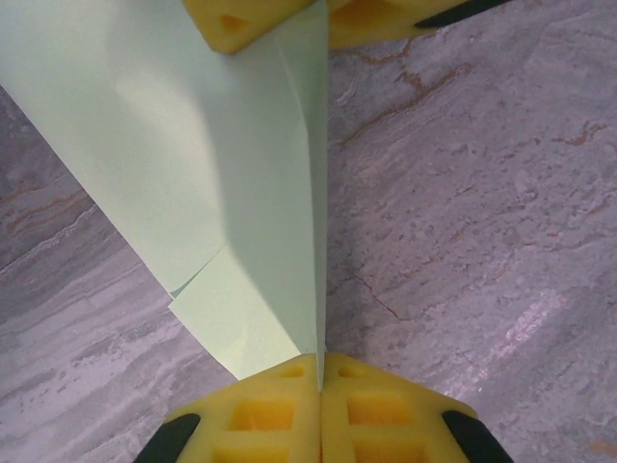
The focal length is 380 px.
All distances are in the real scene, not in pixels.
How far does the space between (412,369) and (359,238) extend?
1.62 inches

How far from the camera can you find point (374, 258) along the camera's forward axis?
113mm

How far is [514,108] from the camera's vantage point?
114mm

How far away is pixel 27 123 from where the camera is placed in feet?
0.40

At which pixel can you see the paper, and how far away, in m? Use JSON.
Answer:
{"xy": [193, 174], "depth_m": 0.117}

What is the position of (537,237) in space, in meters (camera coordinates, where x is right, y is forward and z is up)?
(0.066, 0.111, -0.002)

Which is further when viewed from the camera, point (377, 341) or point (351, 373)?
point (377, 341)

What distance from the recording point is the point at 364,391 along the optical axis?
7.1 cm

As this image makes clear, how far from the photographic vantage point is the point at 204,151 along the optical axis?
118 millimetres

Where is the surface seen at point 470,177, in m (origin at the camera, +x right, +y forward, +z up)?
(0.047, 0.113, 0.016)

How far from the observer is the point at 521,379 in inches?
4.25

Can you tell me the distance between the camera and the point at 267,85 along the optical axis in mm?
119

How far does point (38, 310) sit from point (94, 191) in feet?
0.13

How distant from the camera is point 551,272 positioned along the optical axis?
4.32 inches

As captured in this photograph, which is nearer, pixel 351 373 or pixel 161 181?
pixel 351 373

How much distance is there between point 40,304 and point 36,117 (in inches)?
2.37

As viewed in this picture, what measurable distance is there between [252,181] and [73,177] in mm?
58
